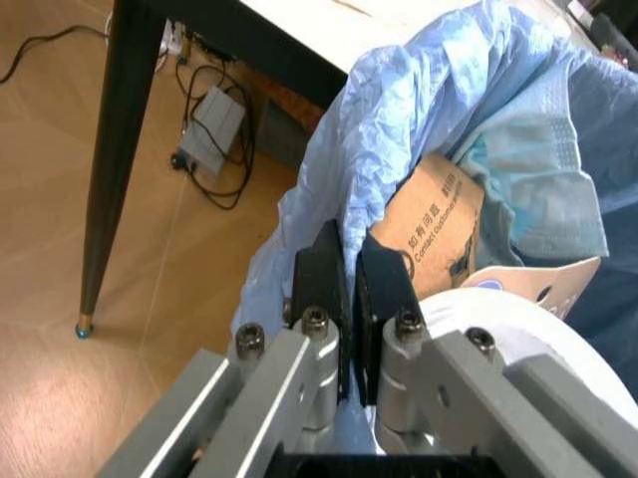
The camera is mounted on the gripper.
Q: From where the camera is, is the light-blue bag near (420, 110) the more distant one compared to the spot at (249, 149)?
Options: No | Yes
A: No
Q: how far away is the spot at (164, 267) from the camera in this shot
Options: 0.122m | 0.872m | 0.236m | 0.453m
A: 0.872m
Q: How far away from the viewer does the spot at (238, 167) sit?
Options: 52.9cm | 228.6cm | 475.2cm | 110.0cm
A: 110.0cm
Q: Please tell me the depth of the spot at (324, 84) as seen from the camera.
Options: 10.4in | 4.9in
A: 10.4in
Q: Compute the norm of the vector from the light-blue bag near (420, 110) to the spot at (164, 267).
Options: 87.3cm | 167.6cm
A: 87.3cm
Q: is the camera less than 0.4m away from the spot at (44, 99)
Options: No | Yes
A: No
